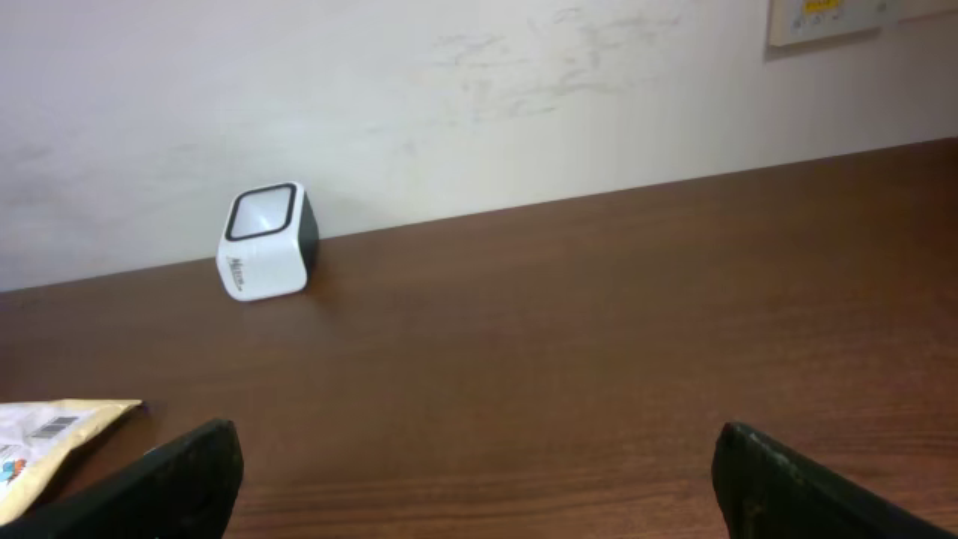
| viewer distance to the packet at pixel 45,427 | 34.0 cm. |
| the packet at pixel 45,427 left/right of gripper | Left. |
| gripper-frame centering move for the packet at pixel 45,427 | Left: 30.4 cm / down: 17.2 cm. |
